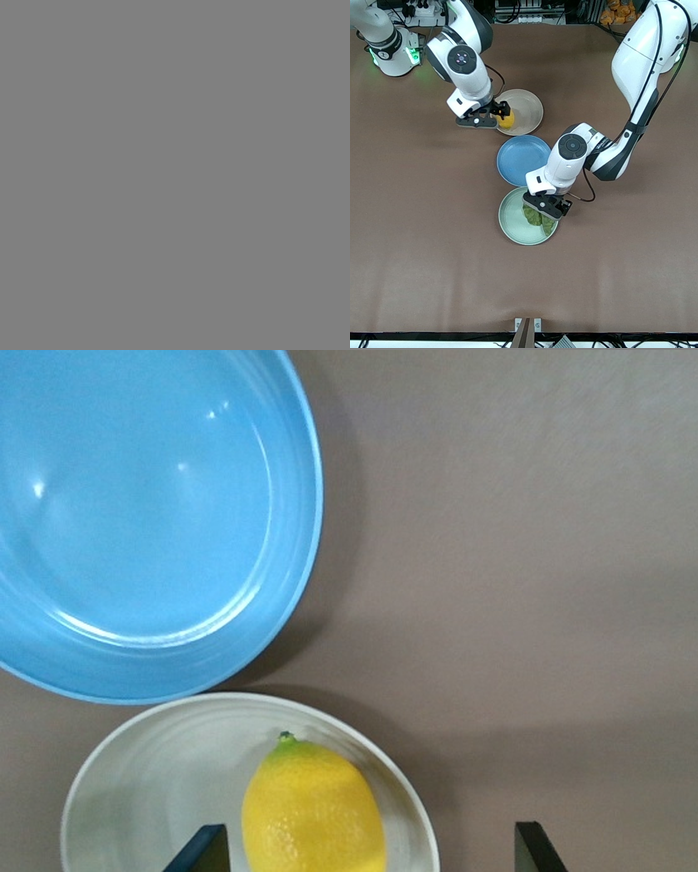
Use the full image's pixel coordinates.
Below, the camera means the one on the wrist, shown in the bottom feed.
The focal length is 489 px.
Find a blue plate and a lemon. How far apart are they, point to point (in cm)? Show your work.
Blue plate: pixel (75, 639), depth: about 24.4 cm
Lemon: pixel (313, 832), depth: about 21.5 cm
Offset across the image: about 15.3 cm
Depth offset = 24.4 - 21.5 = 2.9 cm
Total distance = sqrt(offset across the image^2 + depth offset^2) = sqrt(15.3^2 + 2.9^2) = 15.6 cm
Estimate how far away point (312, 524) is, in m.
0.21
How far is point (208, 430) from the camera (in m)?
0.22
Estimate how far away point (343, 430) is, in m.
0.22
